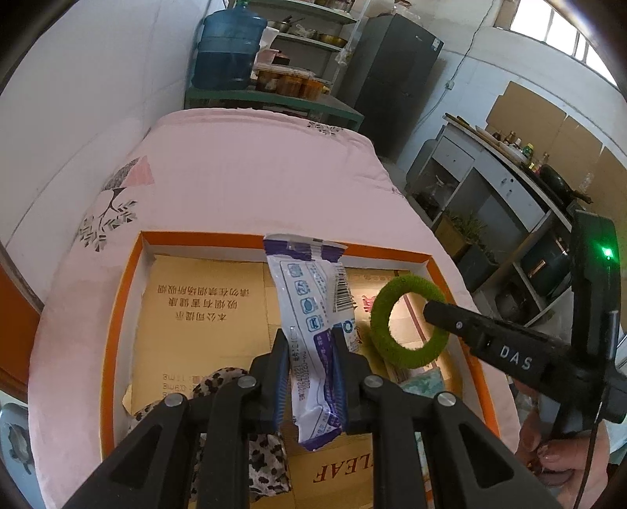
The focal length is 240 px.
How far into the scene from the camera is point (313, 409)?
0.329 ft

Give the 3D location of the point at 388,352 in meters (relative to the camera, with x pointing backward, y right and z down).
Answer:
(-0.176, 0.062, 0.063)

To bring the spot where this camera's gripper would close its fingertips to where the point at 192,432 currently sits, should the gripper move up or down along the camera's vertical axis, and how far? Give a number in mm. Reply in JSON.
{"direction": "down", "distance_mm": 17}

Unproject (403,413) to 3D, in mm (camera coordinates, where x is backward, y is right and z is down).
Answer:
(-58, 27, 41)

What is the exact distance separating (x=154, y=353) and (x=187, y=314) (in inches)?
1.57

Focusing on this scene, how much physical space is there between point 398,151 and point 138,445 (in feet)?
8.761

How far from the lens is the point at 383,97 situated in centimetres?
161.6

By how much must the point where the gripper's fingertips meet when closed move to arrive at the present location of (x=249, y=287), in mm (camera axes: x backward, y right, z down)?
(-65, -51, -23)

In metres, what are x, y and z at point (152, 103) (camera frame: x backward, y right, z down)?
(-0.368, -0.379, -0.406)

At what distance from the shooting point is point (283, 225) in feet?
0.867

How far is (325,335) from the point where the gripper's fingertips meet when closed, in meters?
0.023

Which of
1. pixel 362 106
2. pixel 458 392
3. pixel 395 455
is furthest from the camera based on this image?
pixel 362 106

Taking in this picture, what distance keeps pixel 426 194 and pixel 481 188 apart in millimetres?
411

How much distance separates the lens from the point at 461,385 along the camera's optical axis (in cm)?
19.0

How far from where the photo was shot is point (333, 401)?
0.105m

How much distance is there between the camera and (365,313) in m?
0.215

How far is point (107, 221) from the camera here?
0.192 m

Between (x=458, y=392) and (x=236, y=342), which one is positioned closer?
(x=236, y=342)

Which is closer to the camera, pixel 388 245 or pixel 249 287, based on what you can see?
pixel 249 287

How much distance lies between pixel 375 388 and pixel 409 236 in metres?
0.310

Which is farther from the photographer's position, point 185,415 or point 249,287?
point 249,287

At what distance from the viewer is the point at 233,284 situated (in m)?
0.193

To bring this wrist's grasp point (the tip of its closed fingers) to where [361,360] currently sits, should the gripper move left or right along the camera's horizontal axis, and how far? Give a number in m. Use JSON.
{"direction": "right", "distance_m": 0.021}

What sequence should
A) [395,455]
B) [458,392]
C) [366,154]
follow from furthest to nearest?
[366,154] > [458,392] > [395,455]

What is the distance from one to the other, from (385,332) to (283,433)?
0.109 meters

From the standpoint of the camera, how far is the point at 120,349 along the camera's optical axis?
0.381 feet

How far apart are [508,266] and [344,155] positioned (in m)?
1.069
